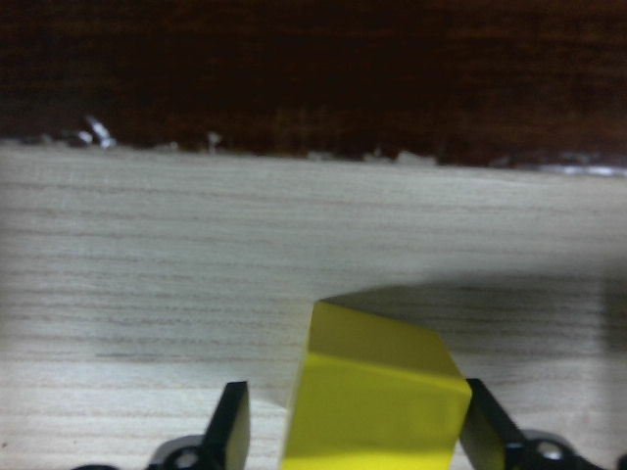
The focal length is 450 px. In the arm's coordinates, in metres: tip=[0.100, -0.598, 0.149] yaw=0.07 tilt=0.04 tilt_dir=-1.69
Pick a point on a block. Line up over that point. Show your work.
Block: pixel (377, 396)
Where the gripper would land: (351, 399)
Gap right in the image ≈ 0.005 m
Gap up in the image ≈ 0.017 m
Image right, in the arm's axes = (cos(yaw), sin(yaw)) = (cos(0.07), sin(0.07)) = (0.998, 0.070)
Image up, in the arm's axes = (-sin(yaw), cos(yaw)) = (-0.070, 0.998)
Move = gap right × image right + gap up × image up = 0.005 × (0.998, 0.070) + 0.017 × (-0.070, 0.998) = (0.004, 0.017) m
New position = tip + move = (0.100, -0.598) + (0.004, 0.017) = (0.104, -0.581) m
Length of the move = √(0.004² + 0.017²) = 0.017 m
Lined up to begin with (within 0.02 m)? 0.017 < 0.02, so yes
